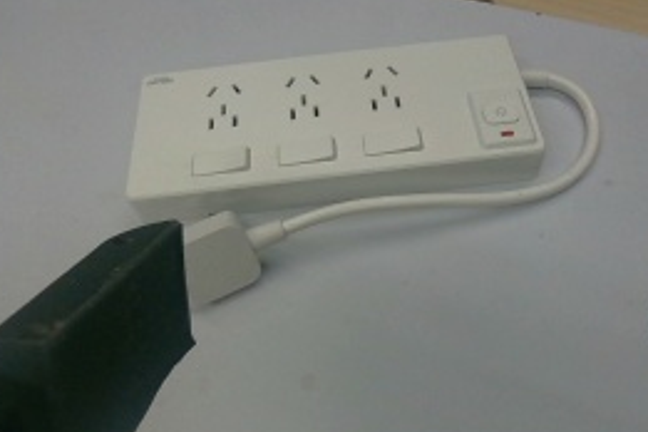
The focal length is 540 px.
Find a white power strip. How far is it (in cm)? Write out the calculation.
Location: (316, 130)
Edges: (135, 150), (530, 106)
Size in pixels = sqrt((530 - 135)^2 + (150 - 106)^2) = 397 px
True size: about 20.8 cm
Distance from the camera = focal length * true size / size in pixels = 540 * 20.8 / 397 = 28.3 cm
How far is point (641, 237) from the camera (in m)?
0.269
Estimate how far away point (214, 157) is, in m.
0.276
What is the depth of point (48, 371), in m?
0.061
